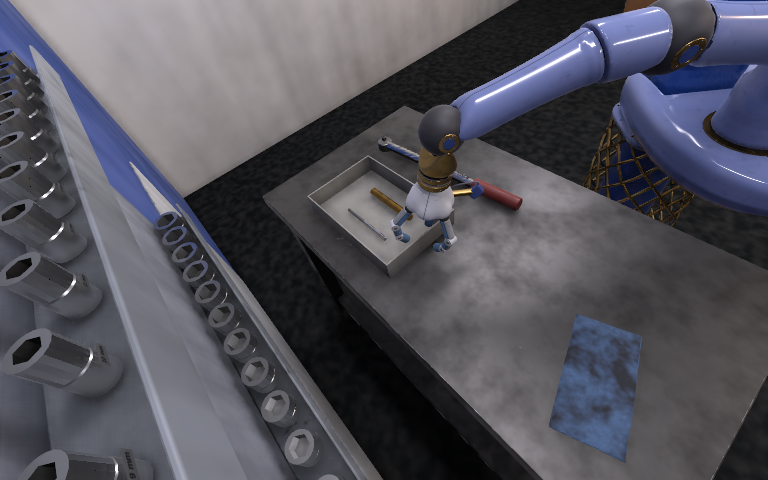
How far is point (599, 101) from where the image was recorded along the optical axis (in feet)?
7.326

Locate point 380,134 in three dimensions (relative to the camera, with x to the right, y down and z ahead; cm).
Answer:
(-1.1, -32.3, 101.5)

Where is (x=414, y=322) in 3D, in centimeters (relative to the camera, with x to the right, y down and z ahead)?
(5.8, 15.6, 62.8)

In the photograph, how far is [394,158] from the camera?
0.935m

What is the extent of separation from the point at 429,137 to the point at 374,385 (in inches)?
44.51

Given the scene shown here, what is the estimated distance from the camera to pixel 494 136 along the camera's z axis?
2.177 meters

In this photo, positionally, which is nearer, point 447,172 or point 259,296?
point 447,172

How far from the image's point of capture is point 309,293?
1.652 m

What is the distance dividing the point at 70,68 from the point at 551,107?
274.4 centimetres

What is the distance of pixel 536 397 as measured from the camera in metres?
0.521

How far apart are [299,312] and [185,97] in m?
1.474

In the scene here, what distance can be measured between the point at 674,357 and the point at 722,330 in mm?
99

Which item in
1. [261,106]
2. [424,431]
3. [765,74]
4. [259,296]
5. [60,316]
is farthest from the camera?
[261,106]

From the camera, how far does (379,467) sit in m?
1.166

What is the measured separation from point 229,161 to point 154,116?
0.517 meters

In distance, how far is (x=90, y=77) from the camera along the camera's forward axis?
1658 mm

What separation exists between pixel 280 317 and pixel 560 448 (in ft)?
4.423

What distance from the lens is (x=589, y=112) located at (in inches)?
85.76

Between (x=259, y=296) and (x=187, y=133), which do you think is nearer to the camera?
(x=259, y=296)

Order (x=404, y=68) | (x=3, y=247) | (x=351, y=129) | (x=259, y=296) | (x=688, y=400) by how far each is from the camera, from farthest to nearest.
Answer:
(x=404, y=68), (x=351, y=129), (x=259, y=296), (x=688, y=400), (x=3, y=247)

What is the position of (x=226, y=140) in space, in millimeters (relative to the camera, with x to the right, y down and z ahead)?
(-1075, -679, 2263)

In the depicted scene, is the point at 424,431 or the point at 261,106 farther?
the point at 261,106

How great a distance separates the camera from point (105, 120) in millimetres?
1411
